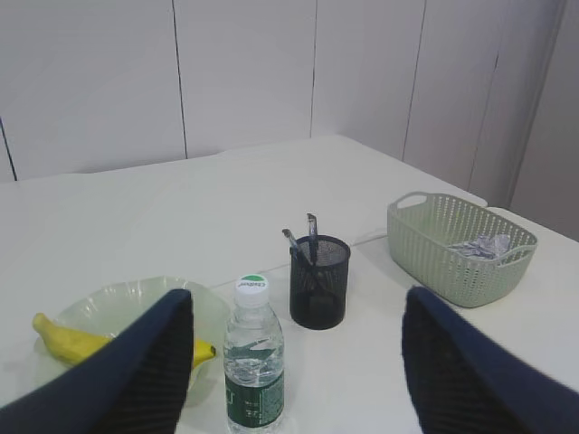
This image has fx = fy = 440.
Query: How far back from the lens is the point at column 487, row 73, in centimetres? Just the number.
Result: 173.4
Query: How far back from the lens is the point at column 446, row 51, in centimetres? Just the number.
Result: 157.3
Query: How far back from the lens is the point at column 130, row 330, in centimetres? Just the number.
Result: 9.5
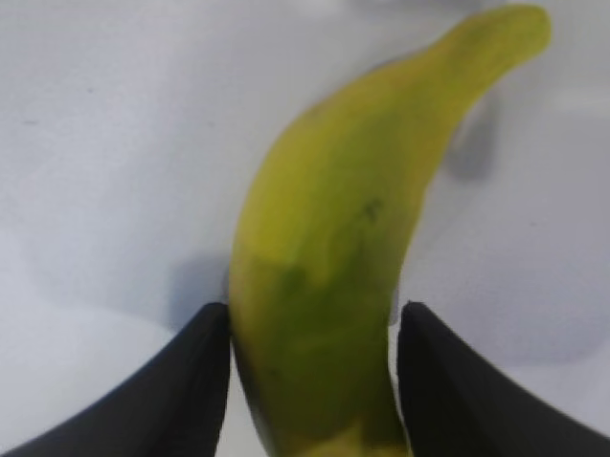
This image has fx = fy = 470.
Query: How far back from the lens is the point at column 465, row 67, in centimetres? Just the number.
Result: 9.2
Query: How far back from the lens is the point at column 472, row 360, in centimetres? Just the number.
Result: 9.0
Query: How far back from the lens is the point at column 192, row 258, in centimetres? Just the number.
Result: 12.0
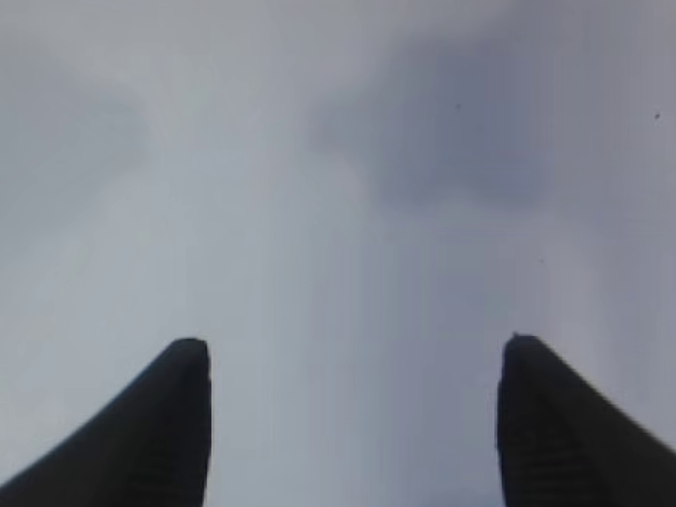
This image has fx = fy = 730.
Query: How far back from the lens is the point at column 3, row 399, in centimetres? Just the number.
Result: 27.1
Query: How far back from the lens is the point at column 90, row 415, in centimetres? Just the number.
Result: 27.6
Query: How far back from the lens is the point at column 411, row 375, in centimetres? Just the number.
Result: 29.1
